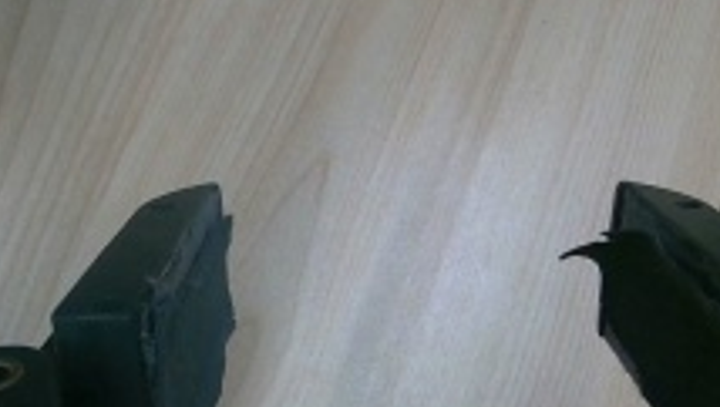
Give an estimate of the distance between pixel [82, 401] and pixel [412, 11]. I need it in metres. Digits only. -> 0.174
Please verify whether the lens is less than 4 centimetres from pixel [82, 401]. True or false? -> false
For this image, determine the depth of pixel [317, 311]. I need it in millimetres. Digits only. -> 198
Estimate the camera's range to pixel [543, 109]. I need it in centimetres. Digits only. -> 22.9
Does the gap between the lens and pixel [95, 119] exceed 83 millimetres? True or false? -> true
